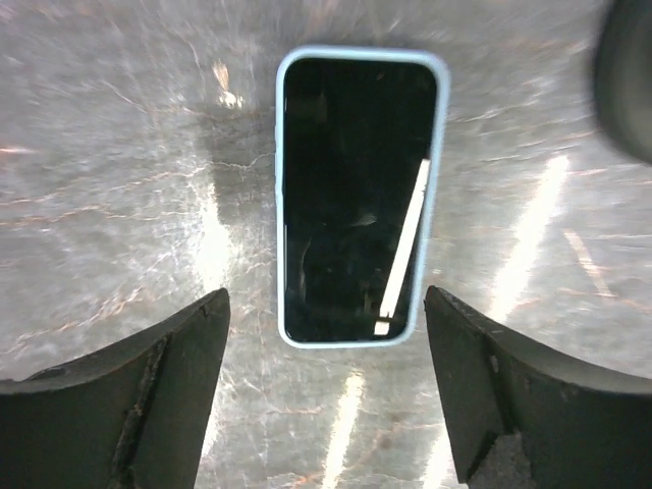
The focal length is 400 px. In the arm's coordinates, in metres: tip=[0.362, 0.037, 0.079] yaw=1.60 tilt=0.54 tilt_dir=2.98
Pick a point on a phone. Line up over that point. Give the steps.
Phone: pixel (362, 194)
Where the gripper would land: (316, 247)
Error right in the picture: about 0.023 m
Error up in the picture: about 0.026 m
Picture right, in the arm's axes = (cos(yaw), sin(yaw)) = (cos(1.60), sin(1.60)) = (-0.029, 1.000)
Picture up, in the arm's axes = (-sin(yaw), cos(yaw)) = (-1.000, -0.029)
Move = error right * picture right + error up * picture up = 0.023 * (-0.029, 1.000) + 0.026 * (-1.000, -0.029) = (-0.027, 0.022) m
Goal = tip + move = (0.362, 0.037) + (-0.027, 0.022) = (0.335, 0.059) m
Length of the move = sqrt((-0.027)^2 + 0.022^2) = 0.035 m
Already lined up (within 0.02 m)? 0.035 >= 0.02, so no
